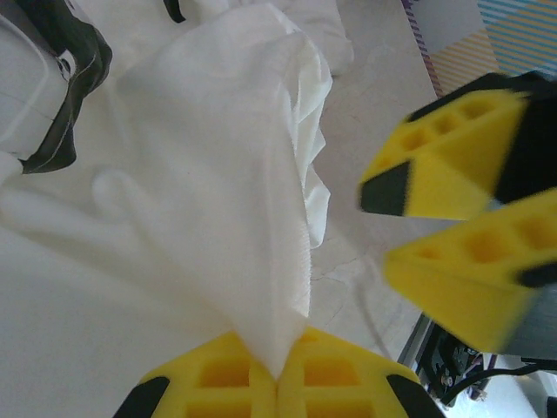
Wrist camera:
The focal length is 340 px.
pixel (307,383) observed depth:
6.5 centimetres
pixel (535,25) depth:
49.3 centimetres
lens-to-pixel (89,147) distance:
17.0 centimetres
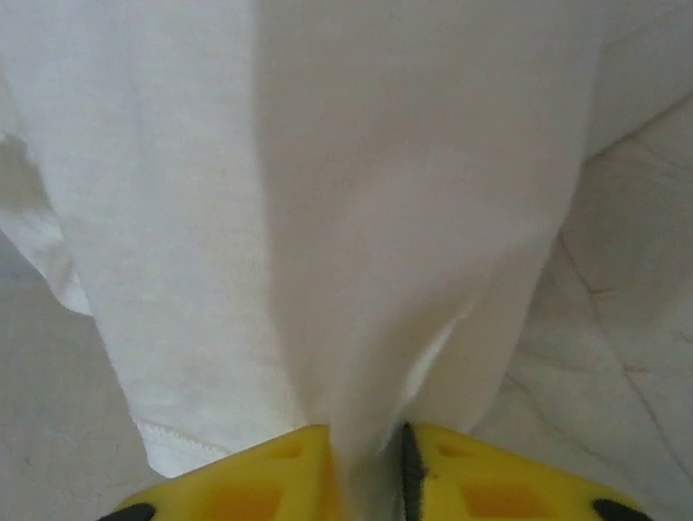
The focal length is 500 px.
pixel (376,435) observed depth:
8.7 centimetres
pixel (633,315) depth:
8.3 centimetres
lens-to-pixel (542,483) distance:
6.7 centimetres
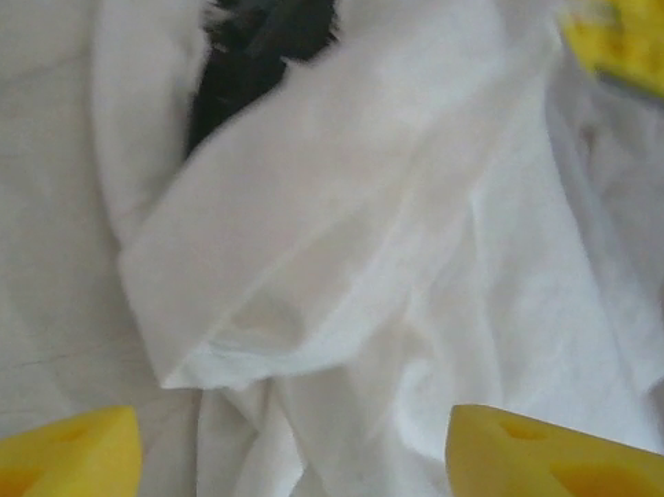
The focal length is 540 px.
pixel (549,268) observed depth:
22.3 centimetres
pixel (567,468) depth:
7.3 centimetres
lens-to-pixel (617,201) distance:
36.9 centimetres
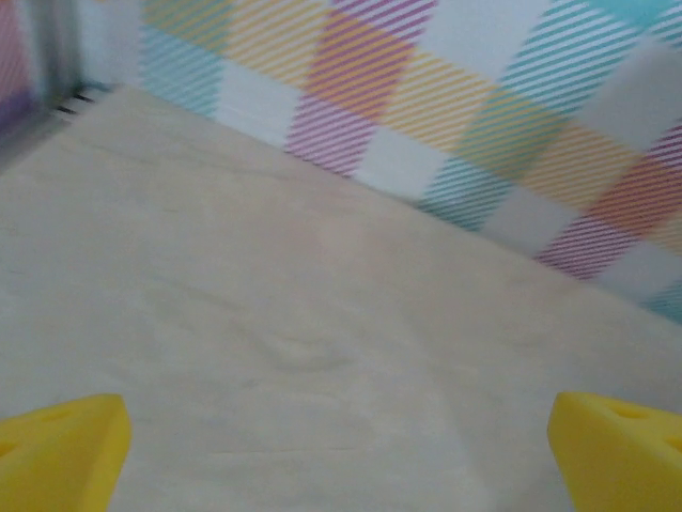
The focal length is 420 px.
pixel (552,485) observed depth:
33.5 centimetres
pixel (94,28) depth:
43.0 centimetres
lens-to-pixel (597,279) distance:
55.7 centimetres
